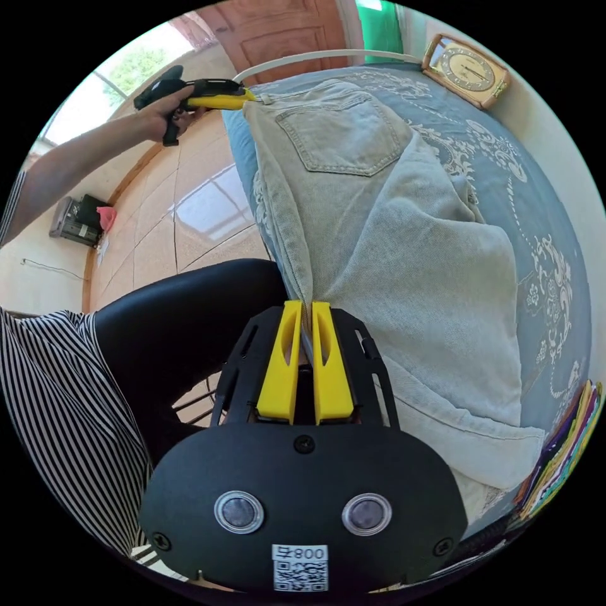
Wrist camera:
1. Tell me if point (x=192, y=327) is nearer to the camera than 90 mm.
no
2. Give me the depth of point (x=258, y=295). No need to be exact.
The depth is 215 mm.
3. What's the 3D distance point (x=172, y=192) to point (x=192, y=327)? No need to be exact.
Roughly 1553 mm in a straight line.
4. Work out how far point (x=172, y=192) is from the camera's viewpoint. No need to be exact.
Point (x=172, y=192) sits about 1000 mm away.
5. So how far away from us is point (x=336, y=388) in this picture? No need to be exact.
Somewhere near 68 mm.
6. closer to camera: point (x=185, y=192) or point (x=204, y=316)?
It looks like point (x=204, y=316) is nearer.
7. camera to point (x=252, y=398) distance pls
No need to be exact.
63 mm or so.
8. In the actual world, point (x=185, y=192) is how far from point (x=252, y=398)? No need to be exact.
Somewhere around 1536 mm.
